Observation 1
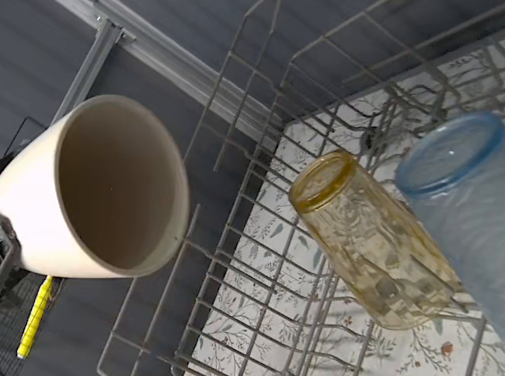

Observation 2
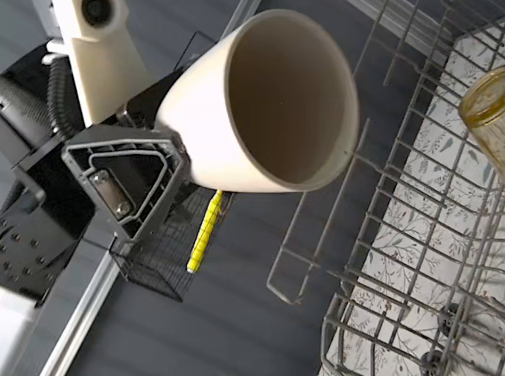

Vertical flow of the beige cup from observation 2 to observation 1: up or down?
down
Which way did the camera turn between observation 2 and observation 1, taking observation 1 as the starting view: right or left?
left
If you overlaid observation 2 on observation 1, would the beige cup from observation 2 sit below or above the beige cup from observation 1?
above
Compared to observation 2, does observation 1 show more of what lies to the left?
no
